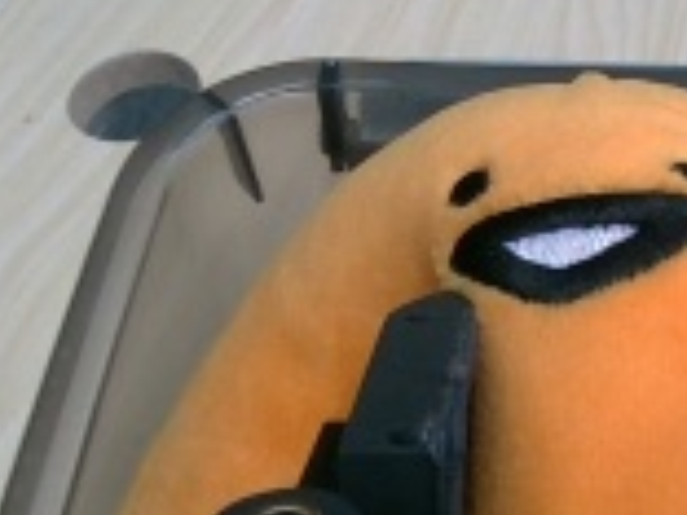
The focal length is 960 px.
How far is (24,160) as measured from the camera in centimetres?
37.8

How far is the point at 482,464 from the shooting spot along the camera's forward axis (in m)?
0.09

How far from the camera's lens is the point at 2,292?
13.43 inches

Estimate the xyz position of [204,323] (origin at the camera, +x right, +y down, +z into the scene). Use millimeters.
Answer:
(-26, 13, 193)

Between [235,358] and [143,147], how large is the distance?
0.07m

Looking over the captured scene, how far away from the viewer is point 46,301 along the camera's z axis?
1.103ft

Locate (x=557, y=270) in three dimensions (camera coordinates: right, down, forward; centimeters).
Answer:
(2.3, 0.1, 9.9)

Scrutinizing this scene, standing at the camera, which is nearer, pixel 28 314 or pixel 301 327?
pixel 301 327

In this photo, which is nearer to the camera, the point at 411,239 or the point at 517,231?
the point at 517,231

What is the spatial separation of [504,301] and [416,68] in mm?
110

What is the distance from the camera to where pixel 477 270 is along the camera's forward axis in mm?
107

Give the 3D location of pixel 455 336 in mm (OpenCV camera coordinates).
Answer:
(11, 8, 91)

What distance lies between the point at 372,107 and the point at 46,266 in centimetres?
18.2

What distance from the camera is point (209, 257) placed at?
198 millimetres

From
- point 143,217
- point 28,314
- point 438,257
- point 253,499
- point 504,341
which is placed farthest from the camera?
point 28,314

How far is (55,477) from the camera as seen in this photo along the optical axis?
14.7cm

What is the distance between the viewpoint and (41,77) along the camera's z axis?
40.5 centimetres

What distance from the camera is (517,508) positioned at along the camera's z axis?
3.39 inches

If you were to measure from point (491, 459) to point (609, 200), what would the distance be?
0.04m

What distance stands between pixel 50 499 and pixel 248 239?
0.256 feet

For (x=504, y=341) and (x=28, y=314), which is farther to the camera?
(x=28, y=314)

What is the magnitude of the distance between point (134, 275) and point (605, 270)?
0.10 meters

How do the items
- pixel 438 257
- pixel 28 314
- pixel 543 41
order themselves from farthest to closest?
pixel 543 41 → pixel 28 314 → pixel 438 257
